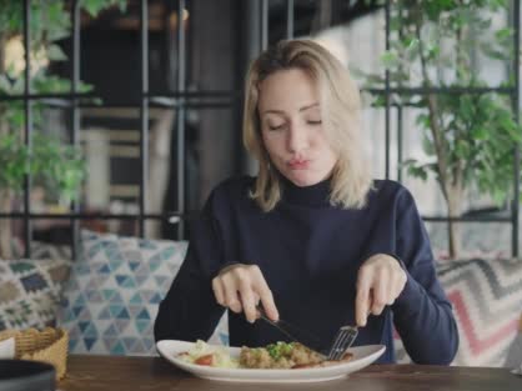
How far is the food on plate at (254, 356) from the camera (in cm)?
122.3
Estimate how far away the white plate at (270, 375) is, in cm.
114.2
